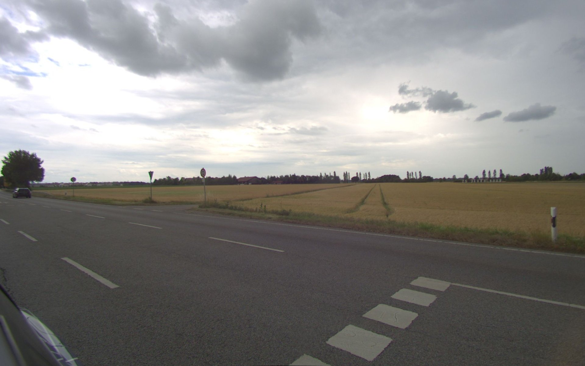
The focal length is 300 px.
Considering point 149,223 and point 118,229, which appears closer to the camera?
point 118,229

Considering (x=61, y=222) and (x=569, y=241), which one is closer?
(x=569, y=241)

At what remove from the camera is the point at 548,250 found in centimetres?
706

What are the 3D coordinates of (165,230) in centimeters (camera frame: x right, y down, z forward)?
(-428, 164, 1063)

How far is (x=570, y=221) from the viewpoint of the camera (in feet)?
43.3

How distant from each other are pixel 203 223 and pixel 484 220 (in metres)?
12.2

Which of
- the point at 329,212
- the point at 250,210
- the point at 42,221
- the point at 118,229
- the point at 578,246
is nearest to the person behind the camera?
the point at 578,246

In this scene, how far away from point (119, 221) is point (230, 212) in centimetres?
614

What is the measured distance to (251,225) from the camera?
1190cm

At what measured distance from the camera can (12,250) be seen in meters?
7.16

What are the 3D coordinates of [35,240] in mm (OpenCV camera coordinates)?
(-7076, 1593, 8511)

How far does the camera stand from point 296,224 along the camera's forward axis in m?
12.9

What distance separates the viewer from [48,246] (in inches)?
301

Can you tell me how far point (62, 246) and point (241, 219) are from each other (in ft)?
26.3

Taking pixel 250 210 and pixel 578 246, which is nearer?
pixel 578 246

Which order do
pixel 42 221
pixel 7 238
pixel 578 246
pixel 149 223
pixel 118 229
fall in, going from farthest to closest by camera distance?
pixel 42 221 → pixel 149 223 → pixel 118 229 → pixel 7 238 → pixel 578 246

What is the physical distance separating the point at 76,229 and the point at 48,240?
9.44ft

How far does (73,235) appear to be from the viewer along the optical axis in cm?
930

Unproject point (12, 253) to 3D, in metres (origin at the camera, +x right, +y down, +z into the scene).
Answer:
(-6.17, 1.56, 6.79)

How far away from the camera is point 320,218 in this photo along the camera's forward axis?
13789 millimetres

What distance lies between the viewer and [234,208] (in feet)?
68.8

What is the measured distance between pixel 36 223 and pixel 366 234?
44.6ft

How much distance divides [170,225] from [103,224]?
3.02 m
